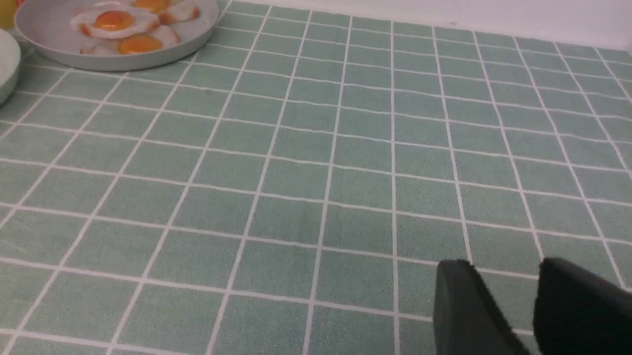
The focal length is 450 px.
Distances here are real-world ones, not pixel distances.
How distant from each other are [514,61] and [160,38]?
14.64 inches

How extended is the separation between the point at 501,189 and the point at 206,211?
21.6 cm

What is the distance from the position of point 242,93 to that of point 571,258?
0.948ft

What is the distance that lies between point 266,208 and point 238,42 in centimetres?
23.8

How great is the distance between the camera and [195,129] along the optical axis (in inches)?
14.10

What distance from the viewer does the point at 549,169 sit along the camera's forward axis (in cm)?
36.3

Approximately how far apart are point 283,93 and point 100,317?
243 mm

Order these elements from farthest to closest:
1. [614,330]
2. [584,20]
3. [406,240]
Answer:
[584,20] → [406,240] → [614,330]

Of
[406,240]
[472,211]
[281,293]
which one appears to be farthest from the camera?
[472,211]

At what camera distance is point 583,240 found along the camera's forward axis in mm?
309

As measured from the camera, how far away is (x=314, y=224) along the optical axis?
0.298m

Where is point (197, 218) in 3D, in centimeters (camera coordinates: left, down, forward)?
(8.3, 2.2, 29.2)

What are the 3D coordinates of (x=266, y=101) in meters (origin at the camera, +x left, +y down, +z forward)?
(0.052, -0.075, 0.395)

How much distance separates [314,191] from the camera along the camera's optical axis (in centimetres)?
31.9

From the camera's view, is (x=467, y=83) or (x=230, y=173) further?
(x=467, y=83)

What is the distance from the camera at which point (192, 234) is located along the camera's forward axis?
28.2 centimetres

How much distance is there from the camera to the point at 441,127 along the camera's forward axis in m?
0.391

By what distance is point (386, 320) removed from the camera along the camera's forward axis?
25.2 cm

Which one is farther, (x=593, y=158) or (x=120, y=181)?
(x=593, y=158)

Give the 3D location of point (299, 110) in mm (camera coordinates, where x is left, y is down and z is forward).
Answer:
(23, -66, 391)

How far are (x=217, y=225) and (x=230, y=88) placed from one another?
0.162 meters

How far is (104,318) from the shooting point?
0.778 ft

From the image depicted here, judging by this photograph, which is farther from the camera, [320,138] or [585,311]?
[320,138]
